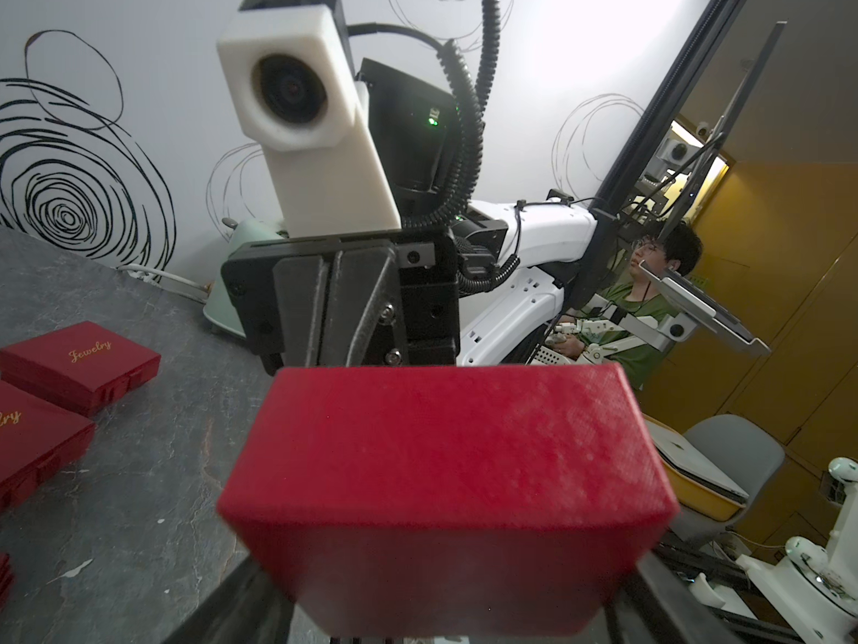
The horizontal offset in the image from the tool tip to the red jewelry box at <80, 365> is 347 mm left.
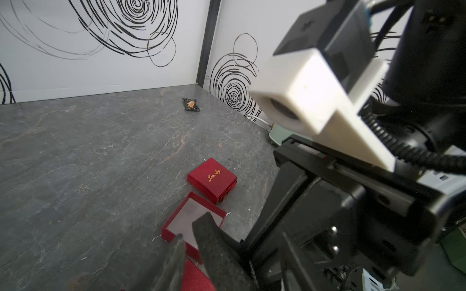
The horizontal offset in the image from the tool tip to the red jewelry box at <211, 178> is 46 mm left.
